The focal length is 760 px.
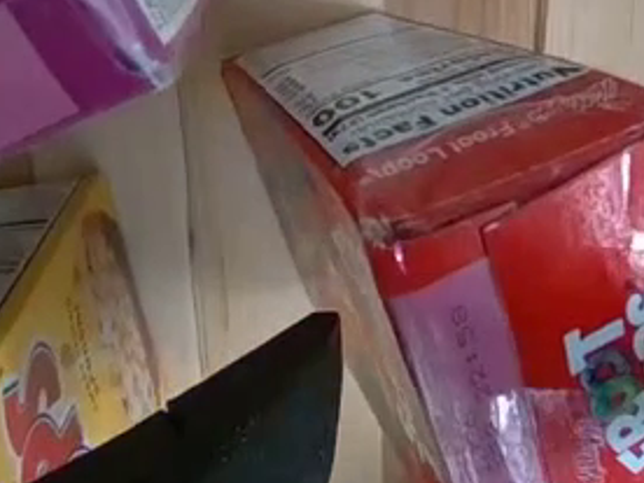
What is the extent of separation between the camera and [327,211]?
107mm

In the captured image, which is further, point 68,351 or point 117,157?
point 117,157

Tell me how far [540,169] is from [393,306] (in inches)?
0.91

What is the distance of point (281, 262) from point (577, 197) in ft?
0.47

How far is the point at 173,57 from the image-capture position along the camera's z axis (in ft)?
0.26

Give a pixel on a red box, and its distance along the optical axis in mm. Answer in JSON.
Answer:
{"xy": [502, 234], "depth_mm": 84}

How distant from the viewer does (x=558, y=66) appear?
11.0 cm

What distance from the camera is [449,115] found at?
0.10 m

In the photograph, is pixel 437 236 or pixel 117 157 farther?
pixel 117 157

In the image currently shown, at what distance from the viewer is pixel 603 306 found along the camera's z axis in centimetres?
9.2

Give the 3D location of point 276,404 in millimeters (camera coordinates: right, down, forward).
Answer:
(-4, 16, 79)

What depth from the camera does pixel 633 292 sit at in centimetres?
9.2

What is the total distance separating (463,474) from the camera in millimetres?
96

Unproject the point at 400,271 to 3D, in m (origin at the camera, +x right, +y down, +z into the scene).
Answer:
(0.009, 0.003, 0.083)

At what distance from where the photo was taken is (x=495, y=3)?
193mm

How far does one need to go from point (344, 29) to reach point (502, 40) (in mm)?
46

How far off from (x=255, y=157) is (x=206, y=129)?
0.01 metres

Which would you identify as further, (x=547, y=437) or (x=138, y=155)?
(x=138, y=155)
